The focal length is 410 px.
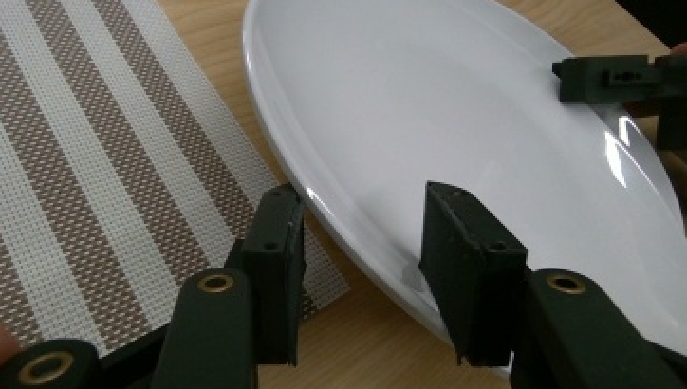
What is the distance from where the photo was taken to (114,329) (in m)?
0.11

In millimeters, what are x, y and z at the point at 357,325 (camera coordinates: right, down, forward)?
(5, 43, 136)

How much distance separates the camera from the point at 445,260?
0.290 feet

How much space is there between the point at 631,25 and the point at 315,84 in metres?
0.44

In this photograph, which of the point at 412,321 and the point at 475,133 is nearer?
the point at 412,321

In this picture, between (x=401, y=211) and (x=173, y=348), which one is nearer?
(x=173, y=348)

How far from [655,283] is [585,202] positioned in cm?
4.5

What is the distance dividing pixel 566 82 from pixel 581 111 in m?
0.02

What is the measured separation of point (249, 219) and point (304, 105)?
0.144ft

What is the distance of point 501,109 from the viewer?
0.22 meters

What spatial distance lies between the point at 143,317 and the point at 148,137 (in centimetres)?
6.3

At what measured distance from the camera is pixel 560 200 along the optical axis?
0.654ft

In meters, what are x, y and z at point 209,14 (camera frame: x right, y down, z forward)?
(-0.062, -0.084, 0.188)

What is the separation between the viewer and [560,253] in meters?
0.18

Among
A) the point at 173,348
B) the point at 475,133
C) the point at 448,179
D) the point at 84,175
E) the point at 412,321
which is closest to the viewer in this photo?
the point at 173,348

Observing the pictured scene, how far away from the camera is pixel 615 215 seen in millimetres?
205

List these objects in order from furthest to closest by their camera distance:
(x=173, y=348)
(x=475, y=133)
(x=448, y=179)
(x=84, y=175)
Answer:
(x=475, y=133) → (x=448, y=179) → (x=84, y=175) → (x=173, y=348)

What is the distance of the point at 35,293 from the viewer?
10.4 centimetres

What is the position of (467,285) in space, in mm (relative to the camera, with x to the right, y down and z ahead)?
(23, 17, 77)

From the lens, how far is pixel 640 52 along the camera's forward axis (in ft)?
1.32

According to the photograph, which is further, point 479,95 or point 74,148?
point 479,95

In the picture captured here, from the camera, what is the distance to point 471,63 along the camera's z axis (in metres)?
0.22

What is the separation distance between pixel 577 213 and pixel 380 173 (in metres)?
0.11
